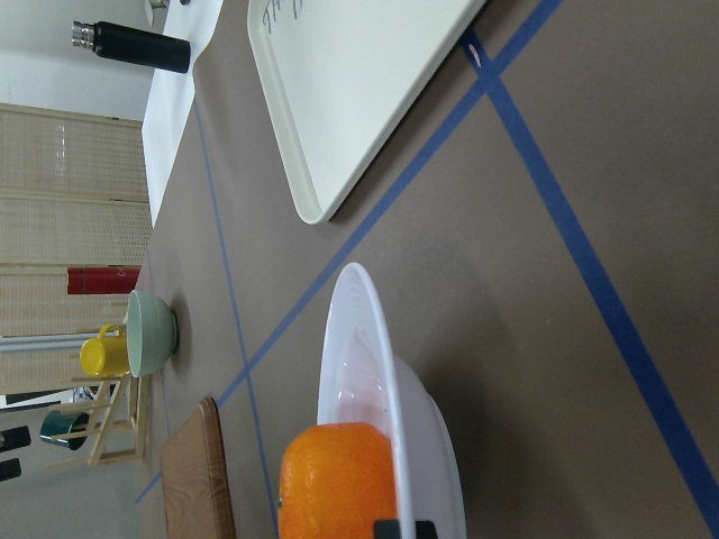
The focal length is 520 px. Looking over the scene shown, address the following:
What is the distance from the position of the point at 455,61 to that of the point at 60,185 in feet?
7.117

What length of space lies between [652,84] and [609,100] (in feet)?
0.055

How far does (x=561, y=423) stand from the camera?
22.0 centimetres

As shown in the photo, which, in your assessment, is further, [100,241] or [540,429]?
[100,241]

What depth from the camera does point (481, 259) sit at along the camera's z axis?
0.259m

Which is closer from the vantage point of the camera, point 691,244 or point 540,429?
point 691,244

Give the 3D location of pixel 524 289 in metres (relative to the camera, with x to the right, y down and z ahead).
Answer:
(0.074, 0.010, 0.236)

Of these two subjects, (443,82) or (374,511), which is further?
(443,82)

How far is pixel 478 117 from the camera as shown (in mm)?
261

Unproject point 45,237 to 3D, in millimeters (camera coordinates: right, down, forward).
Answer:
(-1175, -113, 1933)

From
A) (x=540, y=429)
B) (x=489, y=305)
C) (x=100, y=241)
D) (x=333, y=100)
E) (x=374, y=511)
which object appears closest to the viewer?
(x=374, y=511)

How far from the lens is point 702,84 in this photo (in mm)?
173

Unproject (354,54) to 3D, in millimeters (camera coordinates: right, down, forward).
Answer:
(-4, -146, 356)

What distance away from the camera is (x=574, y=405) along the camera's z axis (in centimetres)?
21.4

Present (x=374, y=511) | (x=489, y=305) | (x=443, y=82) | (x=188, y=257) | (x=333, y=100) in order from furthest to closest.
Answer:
(x=188, y=257), (x=333, y=100), (x=443, y=82), (x=489, y=305), (x=374, y=511)

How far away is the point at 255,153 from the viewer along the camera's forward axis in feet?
1.702

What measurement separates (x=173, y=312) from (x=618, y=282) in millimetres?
745

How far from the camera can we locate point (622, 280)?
19.7 cm

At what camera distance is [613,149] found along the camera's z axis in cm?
20.0

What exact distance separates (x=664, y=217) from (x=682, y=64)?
5.3 cm

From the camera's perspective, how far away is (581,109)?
21.2 centimetres

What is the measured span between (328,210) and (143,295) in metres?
0.532

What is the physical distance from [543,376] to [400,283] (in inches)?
4.40
